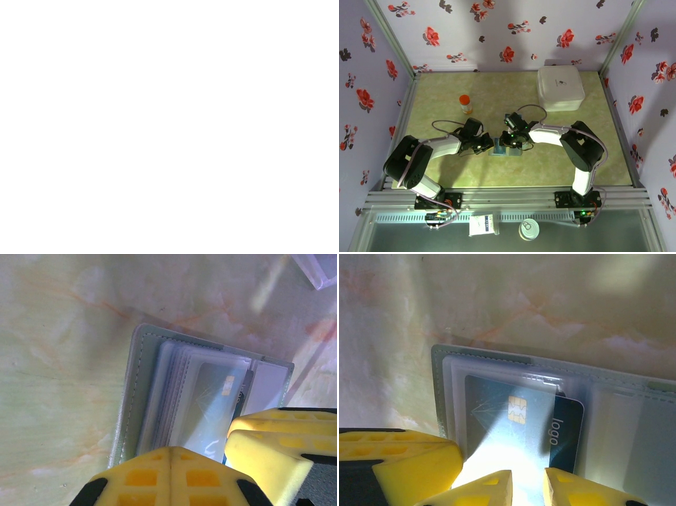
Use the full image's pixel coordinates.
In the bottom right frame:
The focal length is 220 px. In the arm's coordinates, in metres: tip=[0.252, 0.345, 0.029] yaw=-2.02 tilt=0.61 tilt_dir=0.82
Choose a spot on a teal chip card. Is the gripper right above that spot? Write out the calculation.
Teal chip card: at (566, 426)
Going straight down, the gripper lands at: (535, 473)
Gap right in the picture: about 0.014 m
Gap up in the picture: about 0.024 m
Picture right, in the arm's axes = (cos(yaw), sin(yaw)) = (cos(-2.02), sin(-2.02)) = (-0.434, -0.901)
Picture up, in the arm's axes = (-sin(yaw), cos(yaw)) = (0.901, -0.434)
Move = gap right * picture right + gap up * picture up = 0.014 * (-0.434, -0.901) + 0.024 * (0.901, -0.434) = (0.016, -0.023) m
Goal = tip + move = (0.252, 0.345) + (0.016, -0.023) = (0.268, 0.322) m
Distance to move = sqrt(0.016^2 + (-0.023)^2) = 0.028 m
Lined up (within 0.02 m)? 0.028 >= 0.02, so no
